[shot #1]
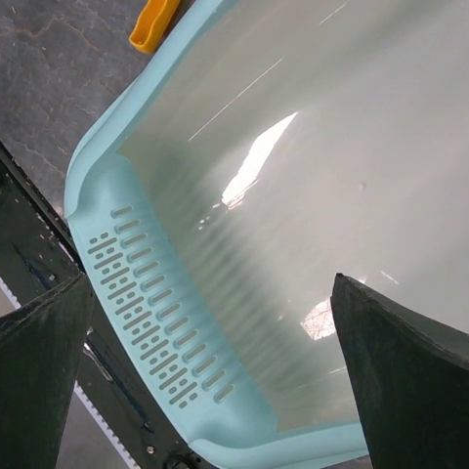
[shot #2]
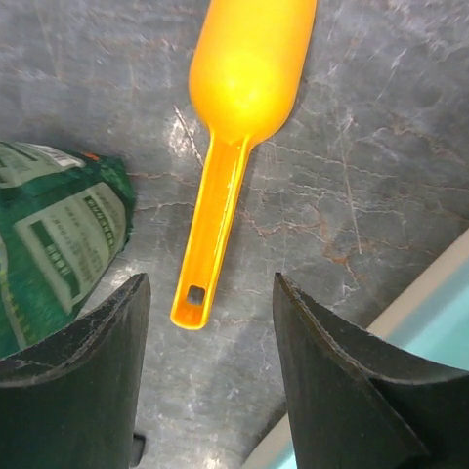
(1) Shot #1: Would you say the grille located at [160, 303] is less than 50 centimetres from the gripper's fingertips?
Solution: Yes.
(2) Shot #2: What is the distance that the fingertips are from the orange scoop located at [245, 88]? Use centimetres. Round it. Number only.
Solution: 11
